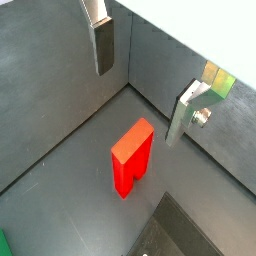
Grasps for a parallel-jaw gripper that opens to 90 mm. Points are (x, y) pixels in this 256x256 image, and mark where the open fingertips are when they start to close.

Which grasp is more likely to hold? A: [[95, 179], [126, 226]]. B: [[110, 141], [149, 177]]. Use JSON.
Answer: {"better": "B", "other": "misses"}

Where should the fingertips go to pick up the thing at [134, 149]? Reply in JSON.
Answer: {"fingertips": [[103, 164], [159, 144]]}

